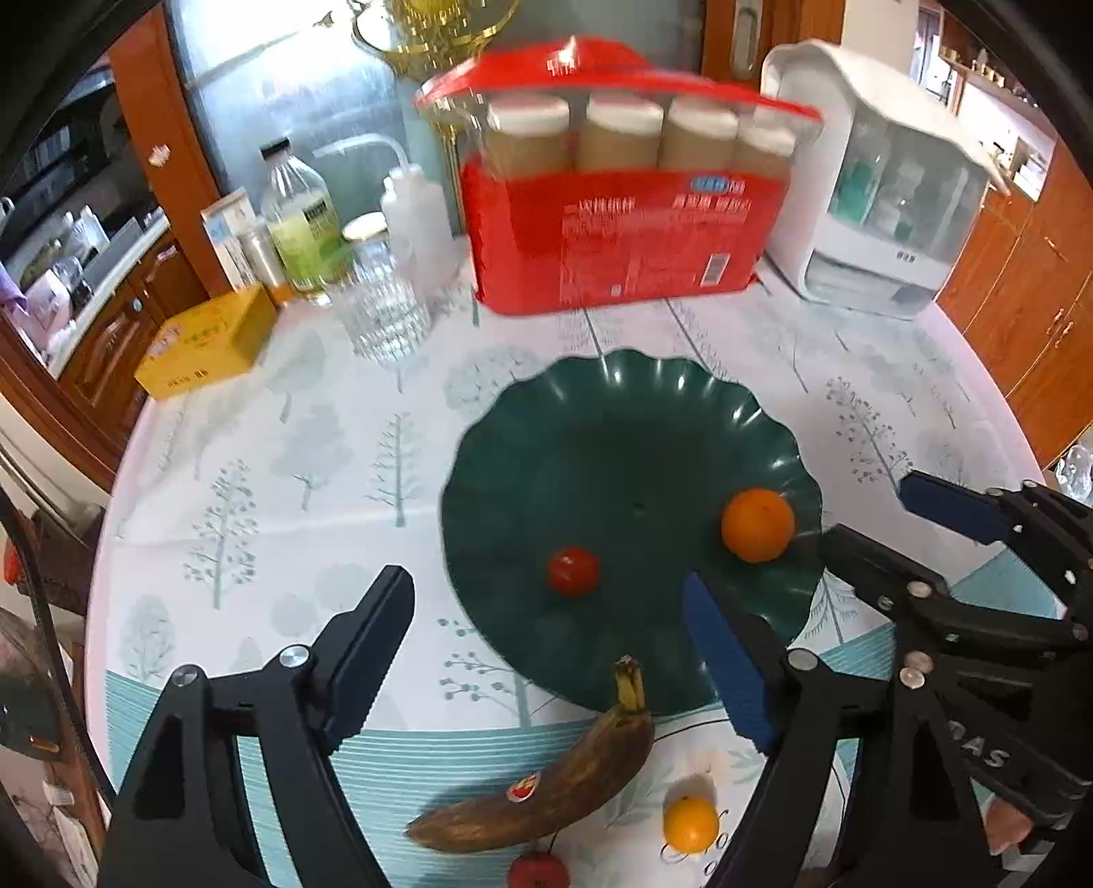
1. The small red tomato — how wide is it in reality? In mm, please. Leave out the unit.
29
2. Checking: how far is the dark green scalloped plate from my camera right now? In mm, please. Leave out the unit.
291
3. The brown overripe banana and the yellow box: which is further from the camera?
yellow box
